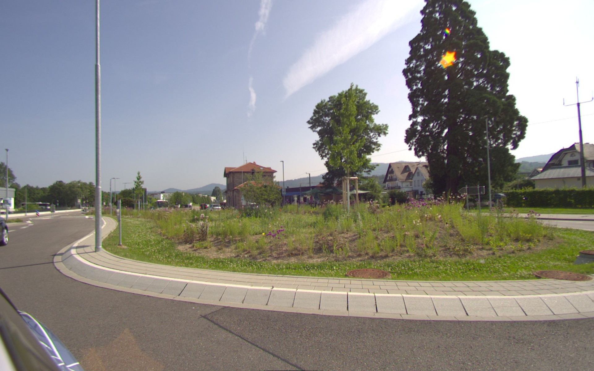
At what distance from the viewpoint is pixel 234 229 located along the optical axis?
906 cm

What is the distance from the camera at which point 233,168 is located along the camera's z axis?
77.1 metres

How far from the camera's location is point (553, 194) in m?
29.5

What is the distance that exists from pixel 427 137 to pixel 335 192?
499 inches

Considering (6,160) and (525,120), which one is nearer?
(6,160)

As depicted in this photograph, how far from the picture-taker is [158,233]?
12.8 metres

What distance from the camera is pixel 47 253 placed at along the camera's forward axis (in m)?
8.33

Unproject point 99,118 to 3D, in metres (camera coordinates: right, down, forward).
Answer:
(-4.79, -1.60, 7.66)

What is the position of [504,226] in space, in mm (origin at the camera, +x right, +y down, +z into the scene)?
(5999, 1161, 8740)

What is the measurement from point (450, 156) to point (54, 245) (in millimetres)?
36404

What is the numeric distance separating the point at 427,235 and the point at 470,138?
3254 cm

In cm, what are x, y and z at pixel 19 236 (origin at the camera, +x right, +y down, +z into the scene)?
(-1237, 228, 1400)

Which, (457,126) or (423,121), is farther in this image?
(423,121)

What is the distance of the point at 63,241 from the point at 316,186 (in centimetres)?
3766

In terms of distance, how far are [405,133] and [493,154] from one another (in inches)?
436

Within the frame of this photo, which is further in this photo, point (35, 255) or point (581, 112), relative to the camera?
point (581, 112)

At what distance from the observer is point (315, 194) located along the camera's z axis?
42074mm

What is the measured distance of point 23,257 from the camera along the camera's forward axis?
7.87 metres

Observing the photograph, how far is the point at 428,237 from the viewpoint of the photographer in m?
7.63

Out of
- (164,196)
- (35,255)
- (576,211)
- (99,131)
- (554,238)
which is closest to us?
(99,131)

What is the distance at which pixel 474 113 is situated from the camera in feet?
111

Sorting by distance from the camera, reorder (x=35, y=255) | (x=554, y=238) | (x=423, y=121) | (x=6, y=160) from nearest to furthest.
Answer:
(x=35, y=255) < (x=554, y=238) < (x=6, y=160) < (x=423, y=121)

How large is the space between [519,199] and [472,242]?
3121 centimetres
